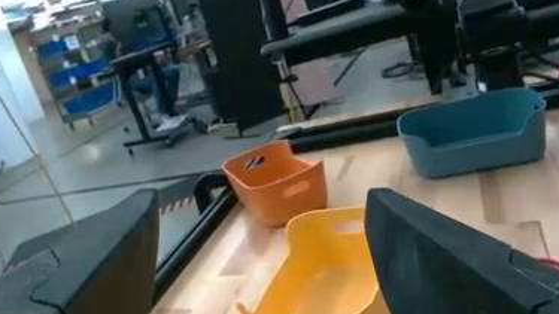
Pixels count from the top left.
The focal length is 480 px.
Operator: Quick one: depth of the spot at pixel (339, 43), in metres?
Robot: 1.115 m
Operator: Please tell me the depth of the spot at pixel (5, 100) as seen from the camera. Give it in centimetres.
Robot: 521.6 cm
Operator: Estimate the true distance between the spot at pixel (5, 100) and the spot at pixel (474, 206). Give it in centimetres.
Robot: 582.7 cm
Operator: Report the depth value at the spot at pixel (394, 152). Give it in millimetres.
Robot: 707 mm
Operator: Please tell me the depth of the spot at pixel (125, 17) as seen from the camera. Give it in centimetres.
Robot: 437.9 cm
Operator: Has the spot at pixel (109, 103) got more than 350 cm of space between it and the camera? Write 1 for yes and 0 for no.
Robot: 1
